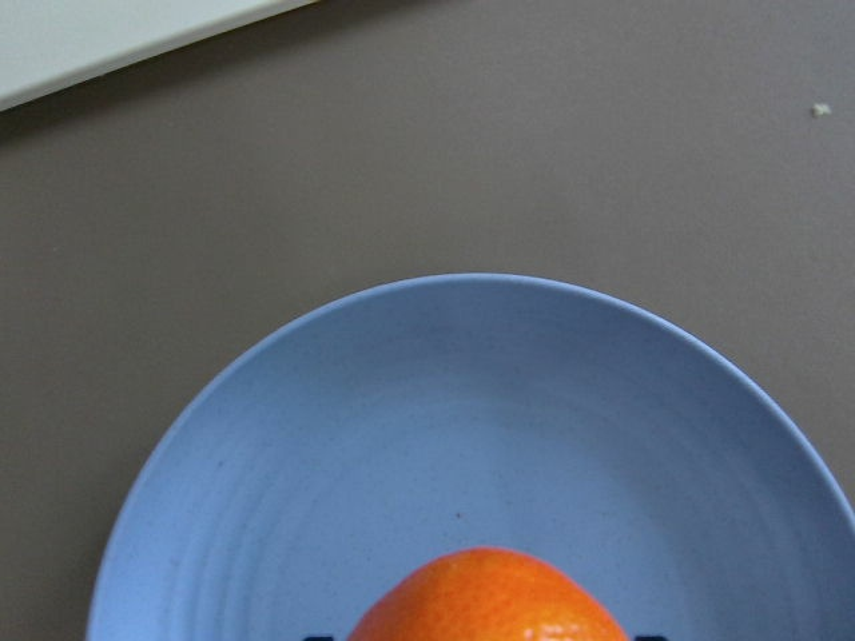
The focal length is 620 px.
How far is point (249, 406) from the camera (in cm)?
19.5
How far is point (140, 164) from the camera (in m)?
0.227
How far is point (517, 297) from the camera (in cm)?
18.9
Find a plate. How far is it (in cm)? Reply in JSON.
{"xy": [422, 419], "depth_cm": 20.6}
